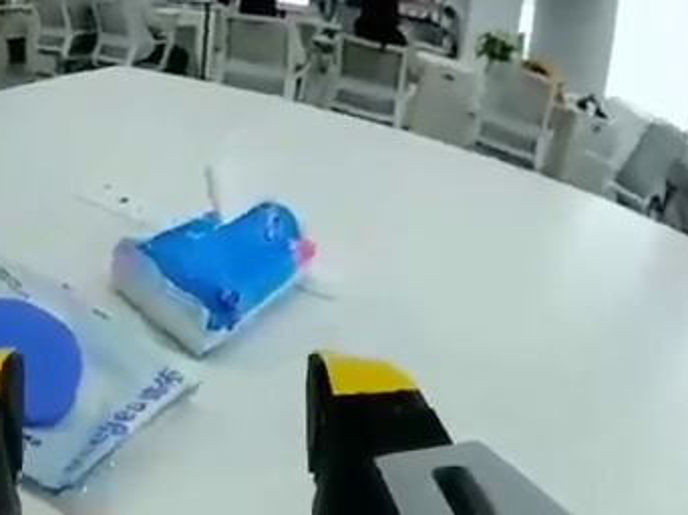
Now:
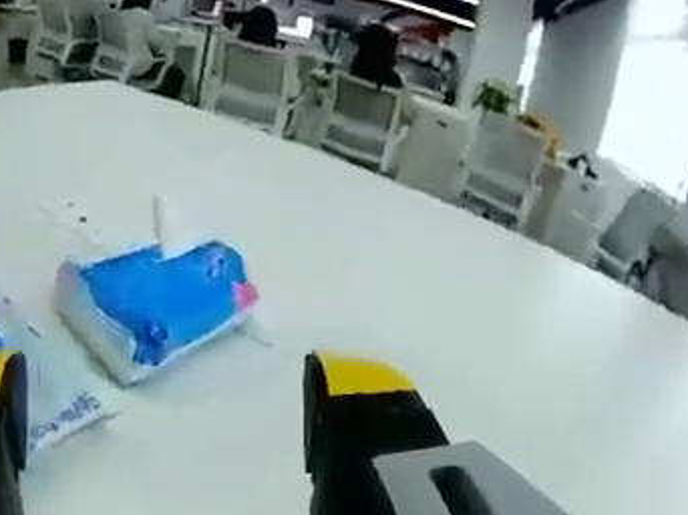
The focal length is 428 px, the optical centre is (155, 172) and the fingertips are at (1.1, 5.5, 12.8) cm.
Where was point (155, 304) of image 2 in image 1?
[222, 270]
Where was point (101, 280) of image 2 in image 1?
[163, 253]
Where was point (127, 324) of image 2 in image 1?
[197, 293]
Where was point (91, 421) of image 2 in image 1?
[177, 395]
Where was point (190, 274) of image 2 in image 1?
[248, 237]
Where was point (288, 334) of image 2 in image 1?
[348, 287]
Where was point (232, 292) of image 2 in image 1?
[290, 250]
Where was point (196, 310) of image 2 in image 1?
[258, 272]
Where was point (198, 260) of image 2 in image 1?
[254, 222]
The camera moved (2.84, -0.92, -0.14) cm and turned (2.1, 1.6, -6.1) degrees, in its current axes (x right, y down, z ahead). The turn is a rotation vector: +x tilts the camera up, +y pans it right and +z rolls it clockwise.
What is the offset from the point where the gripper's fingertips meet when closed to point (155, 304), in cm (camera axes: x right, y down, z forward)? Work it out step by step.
Match in image 1: (222, 270)
Lens distortion: small
With the camera's turn undone = (222, 270) rotated by (-2.1, -1.6, 6.1) degrees = (199, 292)
Parallax in x = 199 - 155 = 44 px
Pixels from centre = 199 - 155 = 44 px
Depth = (focal length * move right - pixels from centre * move ahead) / parallax = (428 * 2.84 - 44 * (-0.14)) / 44 = (1215.52 - (-6.16)) / 44 = 1221.68 / 44 = 27.8 cm
Right of the camera ≈ 0.1 cm
Down from the camera ≈ 8.9 cm
From the fingertips = (right, down, depth) - fingertips = (0.1, 8.9, 27.8) - (1.1, 5.5, 12.8) = (-1.0, 3.4, 15.0) cm
Is that point where the fingertips would close? no
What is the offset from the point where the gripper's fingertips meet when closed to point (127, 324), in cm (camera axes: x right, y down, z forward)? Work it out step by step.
Match in image 1: (197, 293)
Lens distortion: small
With the camera's turn undone = (197, 293) rotated by (-2.1, -1.6, 6.1) degrees = (171, 313)
Parallax in x = 171 - 127 = 44 px
Pixels from centre = 171 - 155 = 16 px
Depth = (focal length * move right - pixels from centre * move ahead) / parallax = (428 * 2.84 - 16 * (-0.14)) / 44 = (1215.52 - (-2.24)) / 44 = 1217.76 / 44 = 27.7 cm
Right of the camera ≈ -1.9 cm
Down from the camera ≈ 10.3 cm
From the fingertips = (right, down, depth) - fingertips = (-1.9, 10.3, 27.7) - (1.1, 5.5, 12.8) = (-3.0, 4.8, 14.9) cm
Is that point where the fingertips would close? no
